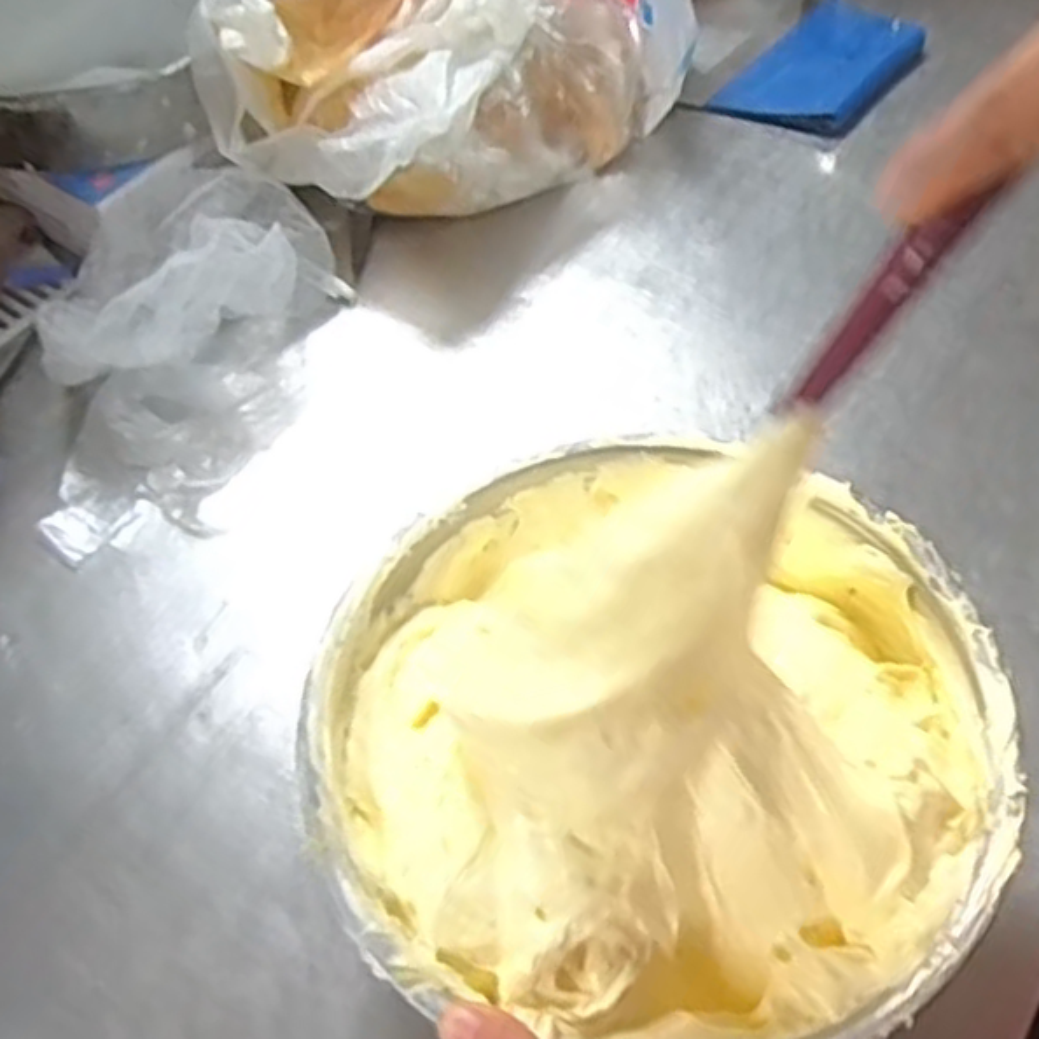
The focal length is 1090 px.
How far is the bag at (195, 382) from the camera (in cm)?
66.3
